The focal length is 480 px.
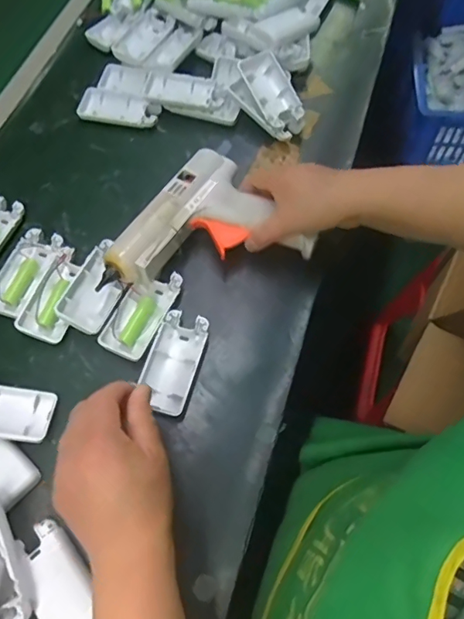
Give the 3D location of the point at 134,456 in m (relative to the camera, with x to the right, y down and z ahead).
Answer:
(-0.066, 0.099, 0.325)

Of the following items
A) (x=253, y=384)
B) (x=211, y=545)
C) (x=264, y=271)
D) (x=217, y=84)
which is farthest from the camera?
(x=217, y=84)

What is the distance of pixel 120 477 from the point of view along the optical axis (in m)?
0.315

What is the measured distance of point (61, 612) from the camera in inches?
14.02

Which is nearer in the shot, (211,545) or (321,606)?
(321,606)

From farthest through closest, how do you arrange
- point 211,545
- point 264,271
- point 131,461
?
point 264,271
point 211,545
point 131,461

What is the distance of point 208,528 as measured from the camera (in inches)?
15.45

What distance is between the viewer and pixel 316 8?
2.294 ft

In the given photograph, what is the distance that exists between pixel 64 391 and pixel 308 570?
25.3 cm

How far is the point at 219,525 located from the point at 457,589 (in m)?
0.203

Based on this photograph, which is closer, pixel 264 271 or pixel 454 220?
pixel 454 220

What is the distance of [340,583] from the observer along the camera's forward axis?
0.266m

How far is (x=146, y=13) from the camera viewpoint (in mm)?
645

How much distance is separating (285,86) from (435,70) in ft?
4.230

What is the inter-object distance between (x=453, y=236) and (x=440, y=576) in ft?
0.920

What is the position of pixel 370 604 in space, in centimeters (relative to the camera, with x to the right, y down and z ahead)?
(7.2, 15.3, 25.0)

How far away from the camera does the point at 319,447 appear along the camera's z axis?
52.9cm

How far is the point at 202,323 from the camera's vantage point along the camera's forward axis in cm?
45.4

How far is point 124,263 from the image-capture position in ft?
1.456

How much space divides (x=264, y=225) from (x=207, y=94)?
0.230 metres

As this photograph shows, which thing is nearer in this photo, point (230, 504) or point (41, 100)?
point (230, 504)

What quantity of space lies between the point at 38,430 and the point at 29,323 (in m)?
0.105

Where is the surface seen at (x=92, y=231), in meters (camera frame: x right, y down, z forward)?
(-0.149, -0.083, 0.513)
